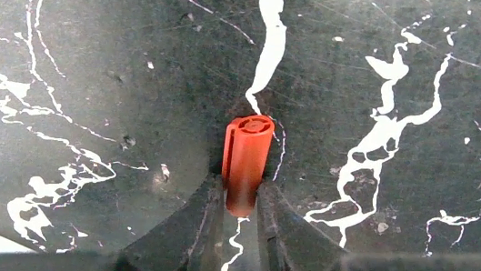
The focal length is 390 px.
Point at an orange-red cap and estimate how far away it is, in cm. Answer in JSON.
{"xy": [248, 130], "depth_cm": 12.5}
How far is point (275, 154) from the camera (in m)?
0.140
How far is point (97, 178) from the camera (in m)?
0.148
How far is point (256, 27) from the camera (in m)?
0.110
